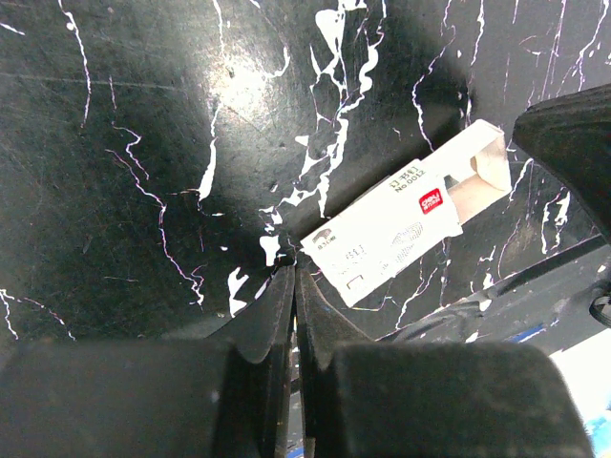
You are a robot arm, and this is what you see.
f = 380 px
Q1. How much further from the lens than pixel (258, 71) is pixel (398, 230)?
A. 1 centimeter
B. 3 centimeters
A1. B. 3 centimeters

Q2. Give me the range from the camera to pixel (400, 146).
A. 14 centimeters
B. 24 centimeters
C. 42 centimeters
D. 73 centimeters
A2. A. 14 centimeters

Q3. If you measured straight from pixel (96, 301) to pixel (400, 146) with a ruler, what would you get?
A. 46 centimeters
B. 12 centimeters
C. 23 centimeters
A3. B. 12 centimeters

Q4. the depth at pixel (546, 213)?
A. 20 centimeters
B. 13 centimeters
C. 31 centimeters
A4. A. 20 centimeters

